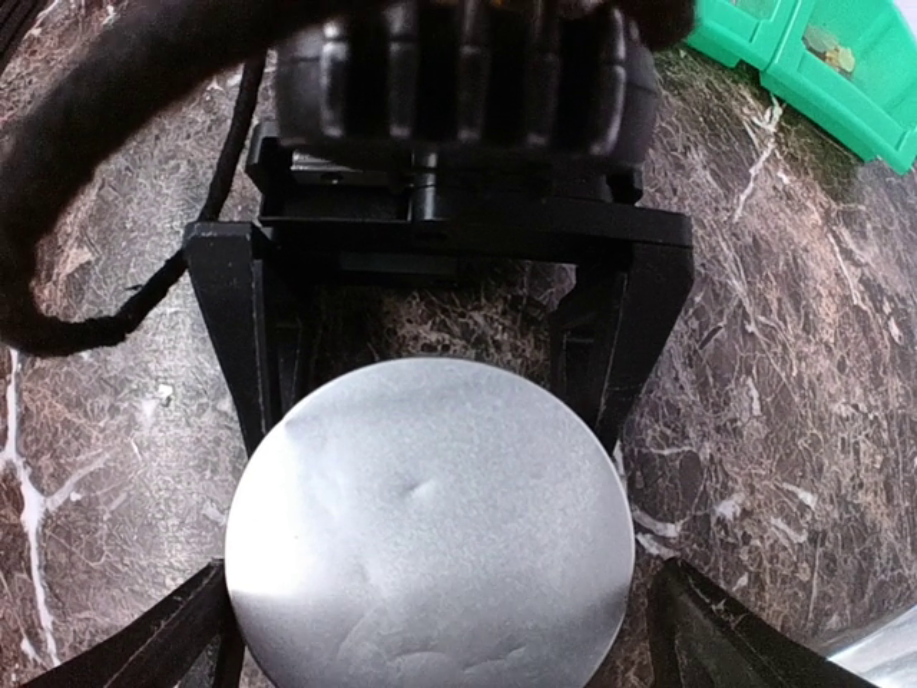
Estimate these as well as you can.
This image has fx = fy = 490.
Suppose the image is mirrored across its vertical midline. Is the green plastic bin at [737, 32] then left or right of centre?
(A) right
(B) left
B
If the camera had to face away from the green plastic bin at [737, 32], which way would it rotate, right or left?
(A) left
(B) right
A
